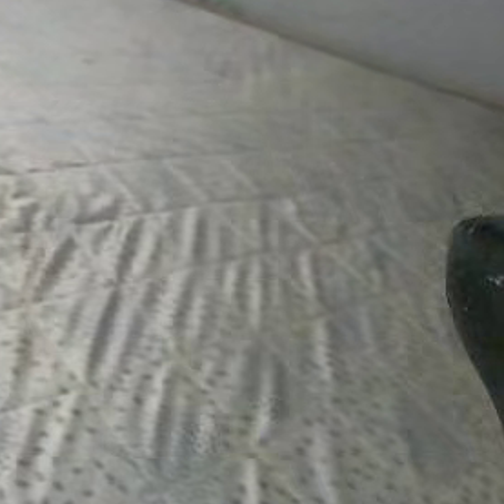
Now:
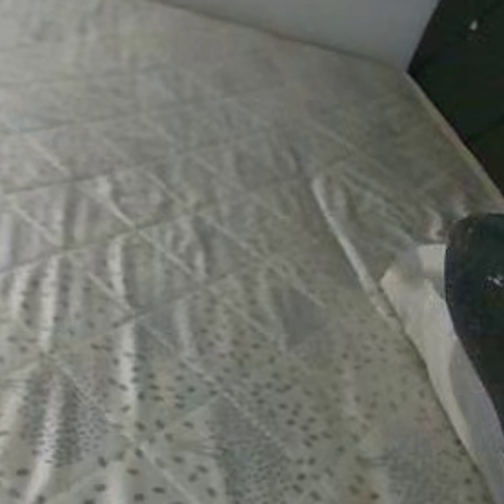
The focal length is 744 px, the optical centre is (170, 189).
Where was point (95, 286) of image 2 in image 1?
[290, 286]
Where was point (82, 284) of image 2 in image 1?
[280, 283]
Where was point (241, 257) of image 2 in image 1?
[411, 278]
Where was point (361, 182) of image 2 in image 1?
out of view
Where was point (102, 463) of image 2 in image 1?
[309, 423]
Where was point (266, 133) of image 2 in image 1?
[426, 175]
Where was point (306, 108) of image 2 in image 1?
[462, 156]
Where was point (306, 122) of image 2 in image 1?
[463, 169]
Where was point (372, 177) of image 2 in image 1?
out of view
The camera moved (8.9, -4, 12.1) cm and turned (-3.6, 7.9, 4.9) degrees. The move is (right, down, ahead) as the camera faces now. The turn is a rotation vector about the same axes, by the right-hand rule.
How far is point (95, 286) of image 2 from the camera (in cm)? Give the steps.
Same point in image 1: (290, 286)
Lens distortion: small
Corrected for the turn = (290, 286) rotated by (3.6, -7.9, -4.9) degrees = (192, 232)
Disparity in x = 192 - 95 = 97 px
Pixels from centre = 192 - 170 = 22 px
Depth = (focal length * move right - pixels from centre * move ahead) / disparity = (744 * 8.9 - 22 * 12.1) / 97 = (6621.6 - 266.2) / 97 = 6355.4 / 97 = 65.5 cm
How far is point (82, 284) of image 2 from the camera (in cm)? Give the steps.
Same point in image 1: (280, 283)
Lens distortion: small
Corrected for the turn = (280, 283) rotated by (3.6, -7.9, -4.9) degrees = (182, 230)
Disparity in x = 182 - 82 = 100 px
Pixels from centre = 182 - 170 = 12 px
Depth = (focal length * move right - pixels from centre * move ahead) / disparity = (744 * 8.9 - 12 * 12.1) / 100 = (6621.6 - 145.2) / 100 = 6476.4 / 100 = 64.8 cm
